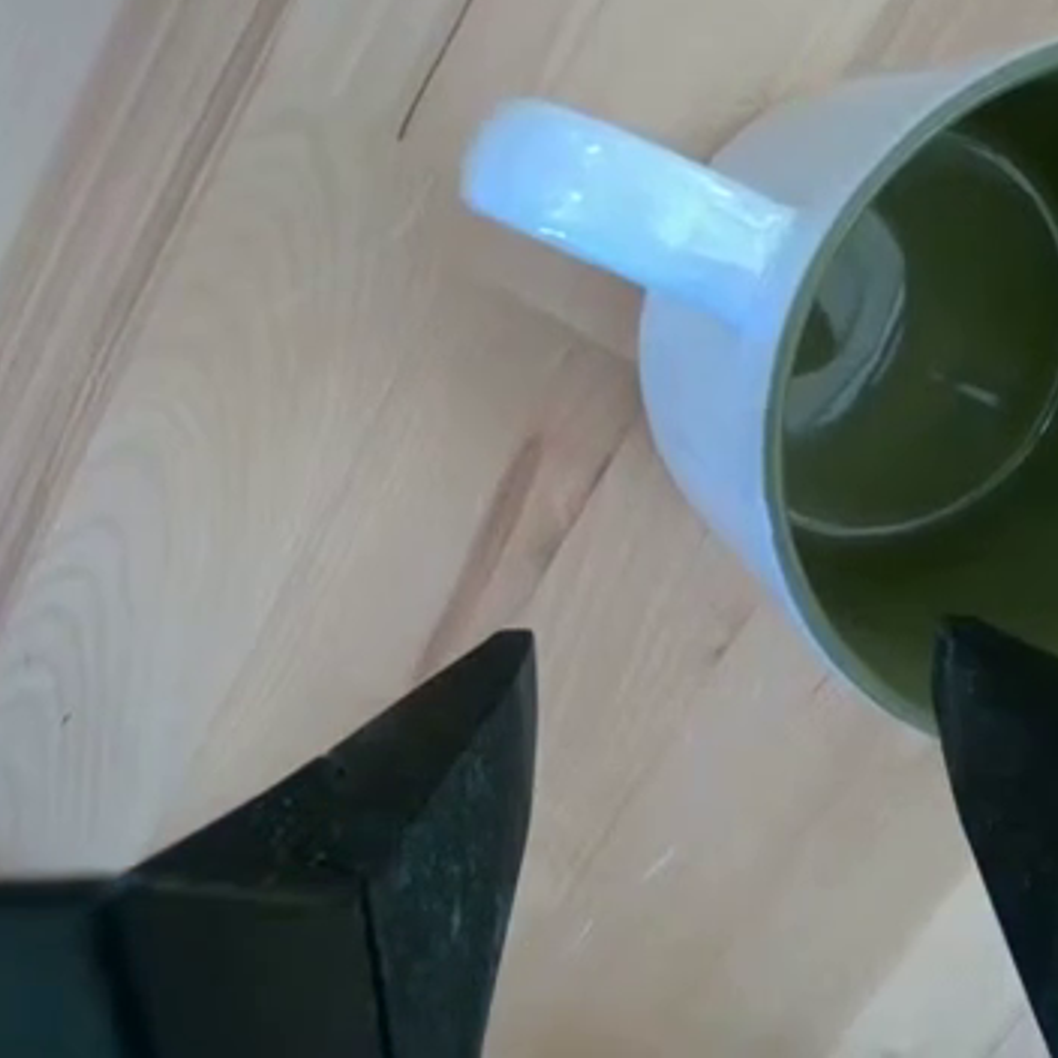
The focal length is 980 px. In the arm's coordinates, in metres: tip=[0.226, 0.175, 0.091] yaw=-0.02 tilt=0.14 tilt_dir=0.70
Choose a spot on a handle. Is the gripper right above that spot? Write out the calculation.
Handle: pixel (569, 181)
Spot straight below the gripper: (633, 475)
Error right in the image ≈ -0.016 m
Error up in the image ≈ 0.055 m
Image right, in the arm's axes = (cos(yaw), sin(yaw)) = (cos(-0.02), sin(-0.02)) = (1.000, -0.020)
Image up, in the arm's axes = (-sin(yaw), cos(yaw)) = (0.020, 1.000)
Move = error right × image right + error up × image up = -0.016 × (1.000, -0.020) + 0.055 × (0.020, 1.000) = (-0.015, 0.055) m
New position = tip + move = (0.226, 0.175) + (-0.015, 0.055) = (0.211, 0.230) m
Distance to move = √((-0.015)² + 0.055²) = 0.057 m
Lined up (within 0.02 m)? 0.057 ≥ 0.02, so no
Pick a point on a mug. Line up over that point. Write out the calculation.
Mug: pixel (1038, 278)
Spot straight below the gripper: (633, 475)
Error right in the image ≈ 0.083 m
Error up in the image ≈ 0.042 m
Image right, in the arm's axes = (cos(yaw), sin(yaw)) = (cos(-0.02), sin(-0.02)) = (1.000, -0.020)
Image up, in the arm's axes = (-sin(yaw), cos(yaw)) = (0.020, 1.000)
Move = error right × image right + error up × image up = 0.083 × (1.000, -0.020) + 0.042 × (0.020, 1.000) = (0.084, 0.040) m
New position = tip + move = (0.226, 0.175) + (0.084, 0.040) = (0.310, 0.215) m
Distance to move = √(0.084² + 0.040²) = 0.093 m
Lined up before moving (within 0.02 m)? 0.093 ≥ 0.02, so no
